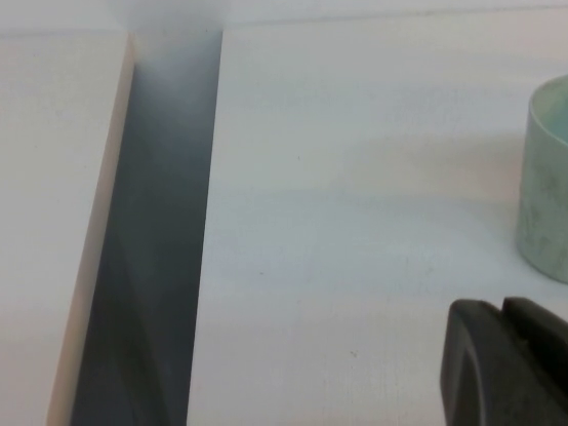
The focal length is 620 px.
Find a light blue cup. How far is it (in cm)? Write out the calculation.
Location: (549, 230)
Edges: (549, 81), (549, 276)
Size in the image = 276 - 81 = 195 px
Actual size ≈ 10.3 cm
Depth = focal length * actual size / size in the image = 620 * 10.3 / 195 = 32.7 cm
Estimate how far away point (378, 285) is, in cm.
33.3
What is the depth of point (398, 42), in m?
0.553
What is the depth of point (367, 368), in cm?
29.5
